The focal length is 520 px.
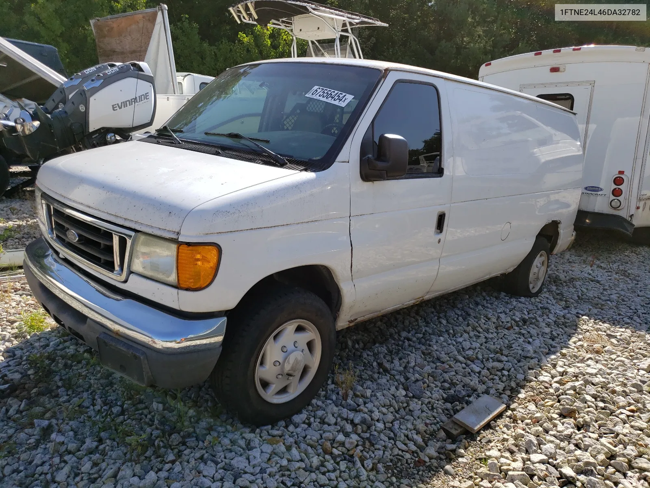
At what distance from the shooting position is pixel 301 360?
10.2 feet

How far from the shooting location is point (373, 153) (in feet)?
10.7

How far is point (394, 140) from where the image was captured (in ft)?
10.1

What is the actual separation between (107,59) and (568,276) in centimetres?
984

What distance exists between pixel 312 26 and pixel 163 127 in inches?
317

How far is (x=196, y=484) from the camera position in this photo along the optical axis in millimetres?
2641

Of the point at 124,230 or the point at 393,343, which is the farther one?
the point at 393,343

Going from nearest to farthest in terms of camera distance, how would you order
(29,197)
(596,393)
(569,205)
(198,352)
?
(198,352) → (596,393) → (569,205) → (29,197)

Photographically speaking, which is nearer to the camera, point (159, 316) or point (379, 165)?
point (159, 316)

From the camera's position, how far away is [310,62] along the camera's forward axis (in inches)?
147

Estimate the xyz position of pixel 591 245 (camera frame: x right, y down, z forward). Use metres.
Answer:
(4.40, 0.03, 8.52)

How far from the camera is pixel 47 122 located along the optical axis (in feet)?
22.2

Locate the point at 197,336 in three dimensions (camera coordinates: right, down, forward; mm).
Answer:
(-625, 456, 2533)

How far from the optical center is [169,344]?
97.7 inches

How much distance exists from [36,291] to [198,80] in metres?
10.0

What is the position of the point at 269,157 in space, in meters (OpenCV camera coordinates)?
(-0.33, -0.52, 3.08)

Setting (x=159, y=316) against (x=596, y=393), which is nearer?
(x=159, y=316)

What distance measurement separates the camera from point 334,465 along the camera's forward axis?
292 cm

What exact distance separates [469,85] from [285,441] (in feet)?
9.96

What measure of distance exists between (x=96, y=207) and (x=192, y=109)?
145 cm

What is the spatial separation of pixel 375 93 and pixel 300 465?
2293mm

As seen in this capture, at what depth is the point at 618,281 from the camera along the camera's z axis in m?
6.73

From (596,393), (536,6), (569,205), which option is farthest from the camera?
(536,6)
